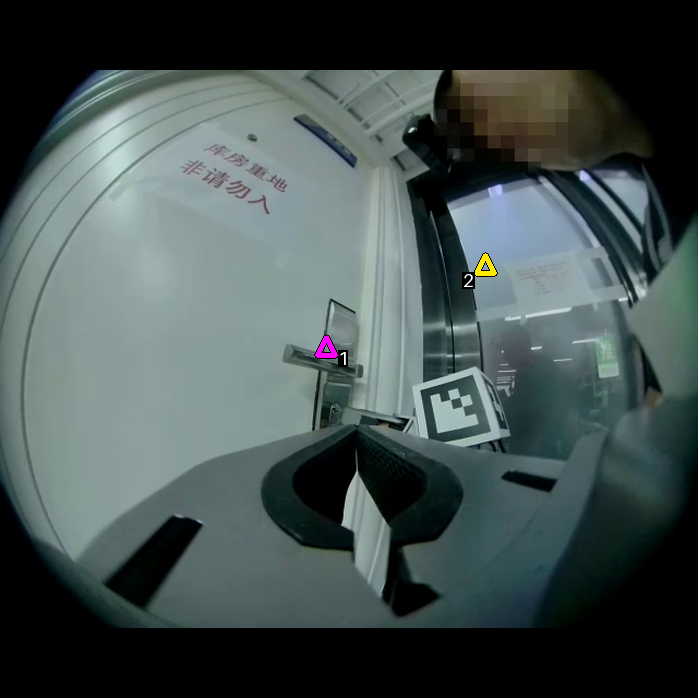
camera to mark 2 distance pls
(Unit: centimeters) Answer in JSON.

{"estimate_cm": 56.6}

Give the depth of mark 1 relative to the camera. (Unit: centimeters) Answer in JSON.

{"estimate_cm": 28.1}

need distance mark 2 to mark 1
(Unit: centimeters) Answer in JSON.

{"estimate_cm": 79.7}

